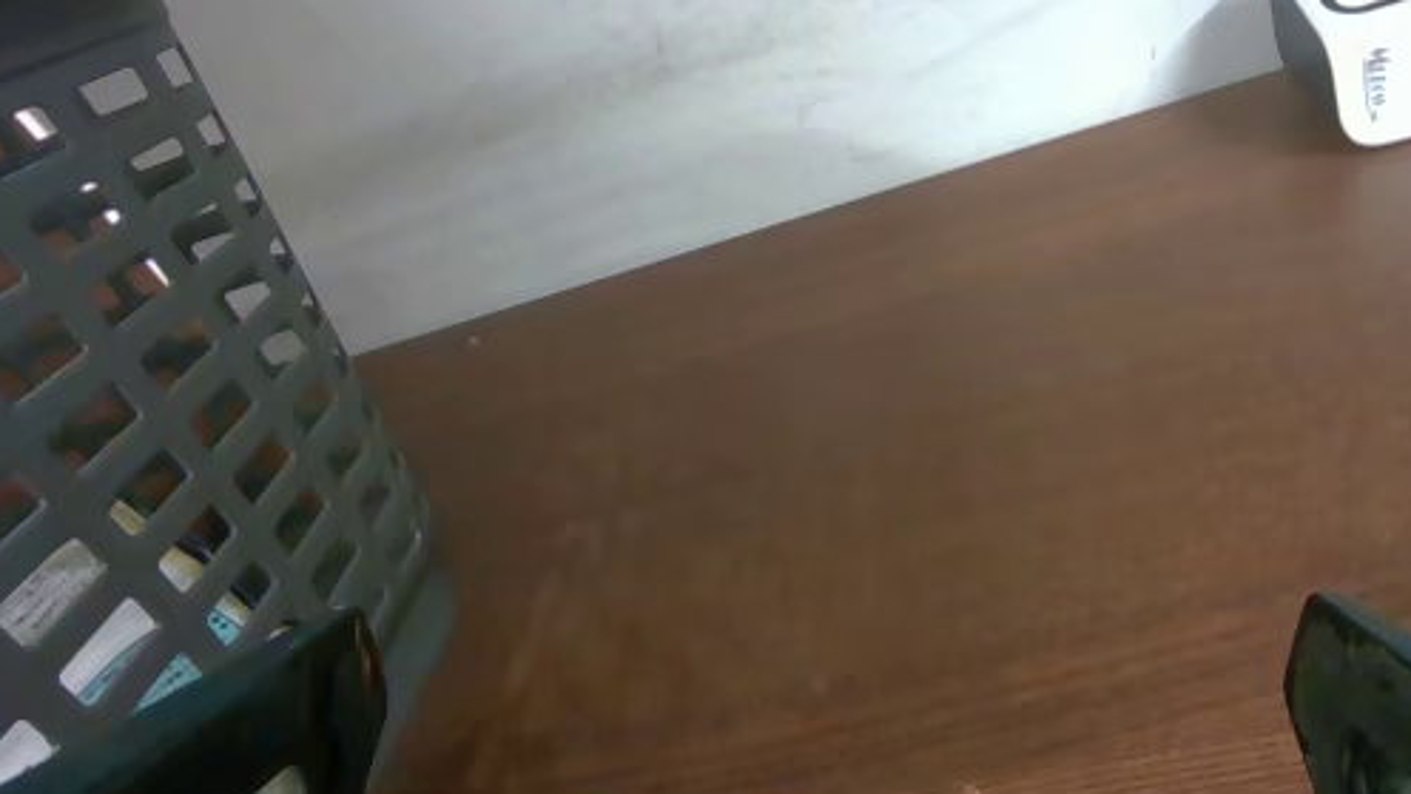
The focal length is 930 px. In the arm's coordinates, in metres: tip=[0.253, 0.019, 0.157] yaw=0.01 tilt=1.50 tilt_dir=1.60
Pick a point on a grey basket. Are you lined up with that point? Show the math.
Grey basket: pixel (177, 502)
Where the gripper would land if lowered straight down: below the image
Offset right in the image: about -0.217 m
Offset up in the image: about 0.139 m
Image right, in the arm's axes = (cos(yaw), sin(yaw)) = (cos(0.01), sin(0.01)) = (1.000, 0.010)
Image up, in the arm's axes = (-sin(yaw), cos(yaw)) = (-0.010, 1.000)
Move = offset right * image right + offset up * image up = -0.217 * (1.000, 0.010) + 0.139 * (-0.010, 1.000) = (-0.218, 0.137) m
Goal = tip + move = (0.253, 0.019) + (-0.218, 0.137) = (0.035, 0.156) m
Distance to move = sqrt((-0.218)^2 + 0.137^2) = 0.257 m
Lined up (within 0.02 m)? 0.257 >= 0.02, so no
